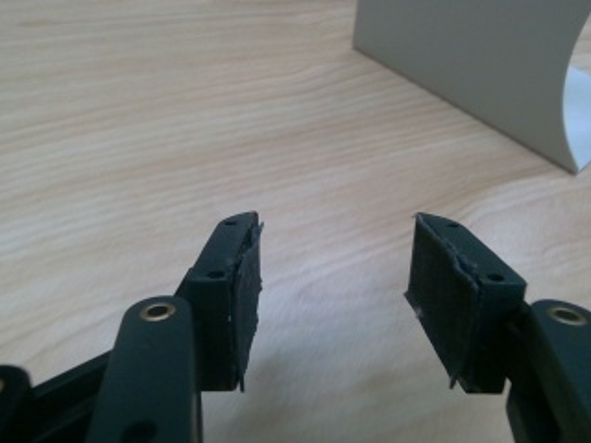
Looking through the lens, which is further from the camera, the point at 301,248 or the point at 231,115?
the point at 231,115

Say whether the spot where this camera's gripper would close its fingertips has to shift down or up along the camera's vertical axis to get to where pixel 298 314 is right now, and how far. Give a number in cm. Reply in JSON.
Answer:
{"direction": "down", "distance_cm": 2.2}

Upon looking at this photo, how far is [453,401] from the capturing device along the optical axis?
0.114m

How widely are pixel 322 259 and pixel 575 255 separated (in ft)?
0.310

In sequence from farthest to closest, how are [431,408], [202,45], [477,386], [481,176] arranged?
[202,45] > [481,176] > [431,408] > [477,386]

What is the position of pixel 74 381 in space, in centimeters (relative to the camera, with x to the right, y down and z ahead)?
(-3.4, 2.5, 6.2)

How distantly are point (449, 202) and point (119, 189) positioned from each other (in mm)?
133

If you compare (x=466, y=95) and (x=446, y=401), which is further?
(x=466, y=95)

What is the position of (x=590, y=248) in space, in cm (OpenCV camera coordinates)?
(11.1, 1.0, 14.9)

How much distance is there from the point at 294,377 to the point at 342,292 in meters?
0.032

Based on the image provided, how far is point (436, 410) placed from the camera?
0.112m

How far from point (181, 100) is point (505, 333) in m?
0.177

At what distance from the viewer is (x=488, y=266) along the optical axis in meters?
0.073

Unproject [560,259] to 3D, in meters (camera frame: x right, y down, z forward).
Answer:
(0.097, 0.014, 0.146)

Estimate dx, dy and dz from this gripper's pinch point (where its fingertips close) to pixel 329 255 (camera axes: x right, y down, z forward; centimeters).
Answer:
(0.2, 0.5, 3.1)

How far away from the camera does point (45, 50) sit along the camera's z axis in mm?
223

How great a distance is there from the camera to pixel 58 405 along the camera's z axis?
0.061 metres

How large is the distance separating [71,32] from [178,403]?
0.849 feet

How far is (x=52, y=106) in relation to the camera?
0.193m

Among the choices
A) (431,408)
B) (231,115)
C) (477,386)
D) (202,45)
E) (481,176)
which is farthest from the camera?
(202,45)

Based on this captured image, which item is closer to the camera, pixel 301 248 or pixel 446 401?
pixel 446 401

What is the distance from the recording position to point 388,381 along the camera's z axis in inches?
4.61

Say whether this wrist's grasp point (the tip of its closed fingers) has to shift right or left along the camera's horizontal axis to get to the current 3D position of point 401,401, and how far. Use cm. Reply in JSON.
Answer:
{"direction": "right", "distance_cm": 2.0}

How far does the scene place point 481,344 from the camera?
7.2cm

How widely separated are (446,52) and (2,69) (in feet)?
0.746

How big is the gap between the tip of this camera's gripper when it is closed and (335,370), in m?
0.037

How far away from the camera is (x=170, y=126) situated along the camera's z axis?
0.610 ft
